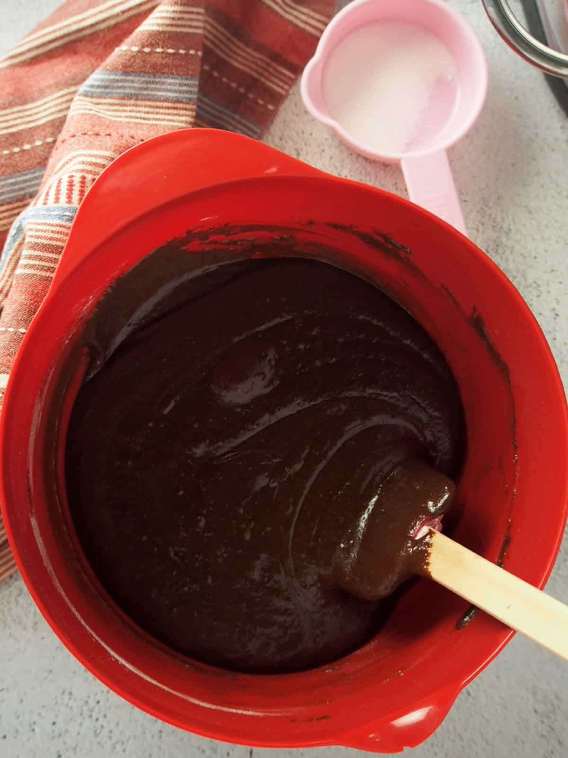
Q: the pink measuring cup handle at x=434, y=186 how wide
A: 0.8 inches
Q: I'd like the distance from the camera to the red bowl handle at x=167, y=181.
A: 12.7 inches
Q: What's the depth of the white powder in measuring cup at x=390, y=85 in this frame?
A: 16.9 inches
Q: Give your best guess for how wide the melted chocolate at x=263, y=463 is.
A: 6.5 inches
